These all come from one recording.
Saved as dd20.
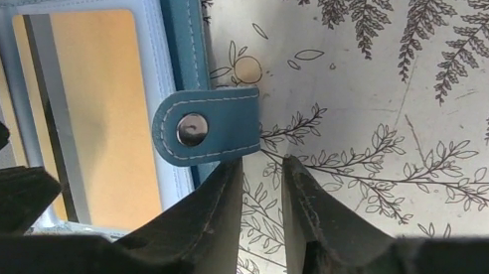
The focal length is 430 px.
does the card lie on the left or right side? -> left
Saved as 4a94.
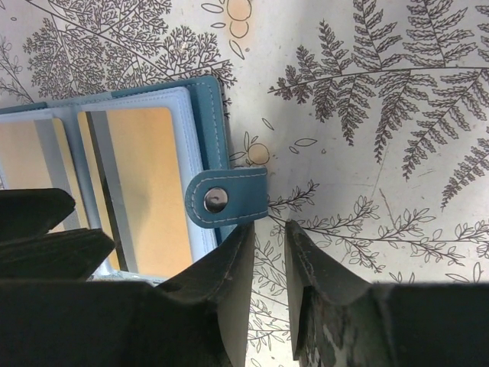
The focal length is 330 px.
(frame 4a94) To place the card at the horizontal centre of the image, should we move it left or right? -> right
